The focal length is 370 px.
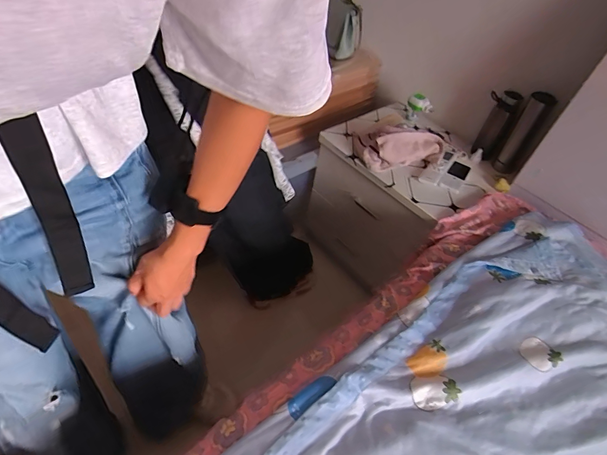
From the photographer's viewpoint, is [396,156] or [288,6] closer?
[288,6]

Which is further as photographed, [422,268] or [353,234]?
[353,234]

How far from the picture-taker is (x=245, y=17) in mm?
233

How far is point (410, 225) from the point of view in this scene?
35.20 inches

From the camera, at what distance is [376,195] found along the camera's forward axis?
38.20 inches

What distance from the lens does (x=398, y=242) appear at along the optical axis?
0.94 metres

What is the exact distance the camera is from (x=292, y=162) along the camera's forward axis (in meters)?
1.11

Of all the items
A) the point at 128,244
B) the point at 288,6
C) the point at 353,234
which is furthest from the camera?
the point at 353,234

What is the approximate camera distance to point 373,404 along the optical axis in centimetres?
53.9

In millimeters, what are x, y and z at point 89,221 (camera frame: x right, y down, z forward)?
(-253, -8, 441)

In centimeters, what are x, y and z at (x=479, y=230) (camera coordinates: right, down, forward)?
(39.5, 0.7, 81.3)

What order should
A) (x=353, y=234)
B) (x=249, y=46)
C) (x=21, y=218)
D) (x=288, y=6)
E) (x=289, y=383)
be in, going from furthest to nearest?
(x=353, y=234) > (x=289, y=383) > (x=21, y=218) > (x=249, y=46) > (x=288, y=6)

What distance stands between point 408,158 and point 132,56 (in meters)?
0.82

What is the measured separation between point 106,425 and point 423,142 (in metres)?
1.00

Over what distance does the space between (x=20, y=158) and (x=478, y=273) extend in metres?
0.73

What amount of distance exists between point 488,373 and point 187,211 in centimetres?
51.1

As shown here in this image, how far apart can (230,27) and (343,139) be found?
2.735 ft

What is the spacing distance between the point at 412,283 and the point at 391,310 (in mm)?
79

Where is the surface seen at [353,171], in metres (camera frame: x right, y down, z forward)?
(0.141, -0.155, 1.014)

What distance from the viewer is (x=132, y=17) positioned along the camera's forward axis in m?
0.20

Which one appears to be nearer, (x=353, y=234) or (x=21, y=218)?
(x=21, y=218)

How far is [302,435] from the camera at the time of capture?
50.4 cm

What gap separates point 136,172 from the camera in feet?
1.50
